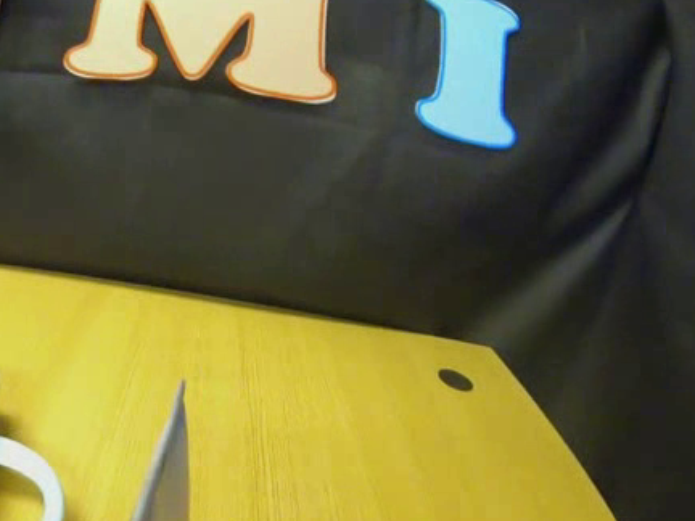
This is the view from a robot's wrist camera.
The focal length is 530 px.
Along the viewing direction, how far away is the point at [415, 307], in cm? A rough figure will do. Use a full sentence. In this image, the depth of the point at [415, 307] is roughly 83cm.
How much more remote from the camera is the point at [156, 242] than the point at [36, 349], in cm? A rough figure will do. Use a full sentence. The point at [156, 242] sits deeper in the scene than the point at [36, 349], by 23cm.
Distance of the point at [86, 34] from the lens, in cm? A rough figure will do. Use a full sentence. The camera sees the point at [86, 34] at a depth of 54cm.
What's farther from the viewpoint: the point at [28, 49] or the point at [509, 111]? Use a full sentence. Of the pair the point at [28, 49] and the point at [509, 111], the one farther out is the point at [509, 111].
Can you tell how far the point at [472, 441] is from the camera, in cm? A rough figure will do. Use a full sentence. The camera depth at the point at [472, 441] is 53cm.
